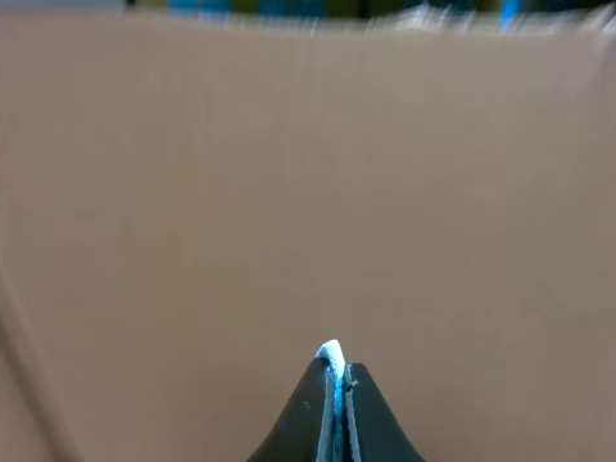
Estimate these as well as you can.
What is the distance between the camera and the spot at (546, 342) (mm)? Depth: 488 mm.
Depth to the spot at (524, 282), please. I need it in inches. 17.9 in from the camera.
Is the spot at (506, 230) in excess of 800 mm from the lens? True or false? false
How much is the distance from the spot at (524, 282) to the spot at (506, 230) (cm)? That's roughly 7.4 cm.
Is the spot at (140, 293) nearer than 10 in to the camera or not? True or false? false
